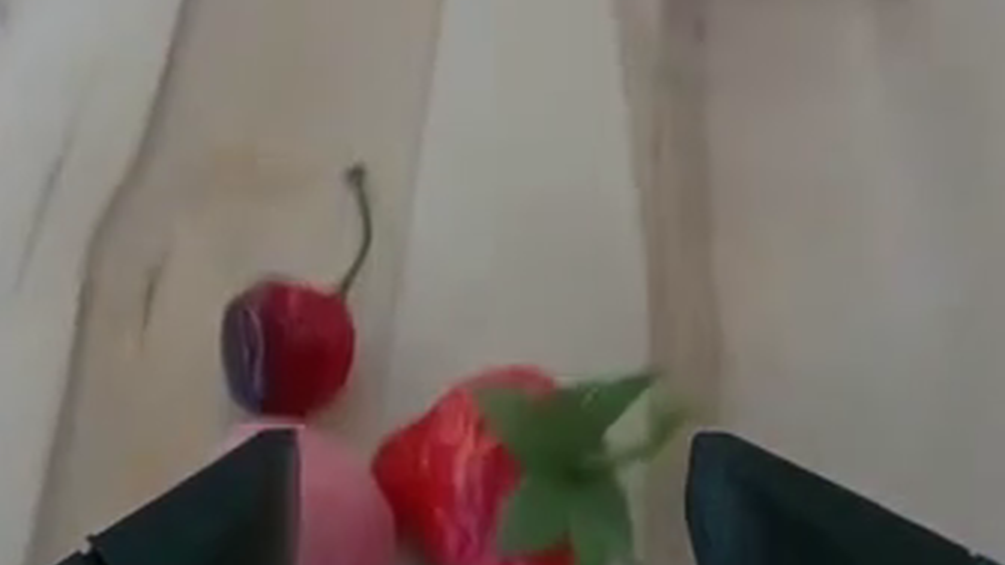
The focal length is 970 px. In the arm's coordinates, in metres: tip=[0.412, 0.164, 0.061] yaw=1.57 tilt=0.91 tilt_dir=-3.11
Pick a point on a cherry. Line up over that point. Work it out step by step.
Cherry: pixel (291, 342)
Going straight down, the gripper lands at: (494, 542)
Offset right in the picture ≈ -0.029 m
Offset up in the picture ≈ 0.033 m
Picture right, in the arm's axes = (cos(yaw), sin(yaw)) = (cos(1.57), sin(1.57)) = (0.001, 1.000)
Picture up, in the arm's axes = (-sin(yaw), cos(yaw)) = (-1.000, 0.001)
Move = offset right · picture right + offset up · picture up = -0.029 · (0.001, 1.000) + 0.033 · (-1.000, 0.001) = (-0.033, -0.029) m
Goal = tip + move = (0.412, 0.164) + (-0.033, -0.029) = (0.379, 0.135) m
Length of the move = √((-0.033)² + (-0.029)²) = 0.044 m
Already lined up (within 0.02 m)? 0.044 ≥ 0.02, so no
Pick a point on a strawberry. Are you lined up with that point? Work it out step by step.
Strawberry: pixel (509, 482)
Going straight down, the gripper lands at: (494, 542)
Offset right in the picture ≈ 0.003 m
Offset up in the picture ≈ 0.007 m
Picture right, in the arm's axes = (cos(yaw), sin(yaw)) = (cos(1.57), sin(1.57)) = (0.001, 1.000)
Picture up, in the arm's axes = (-sin(yaw), cos(yaw)) = (-1.000, 0.001)
Move = offset right · picture right + offset up · picture up = 0.003 · (0.001, 1.000) + 0.007 · (-1.000, 0.001) = (-0.007, 0.003) m
Goal = tip + move = (0.412, 0.164) + (-0.007, 0.003) = (0.405, 0.167) m
Length of the move = √((-0.007)² + 0.003²) = 0.008 m
Lined up (within 0.02 m)? 0.008 < 0.02, so yes
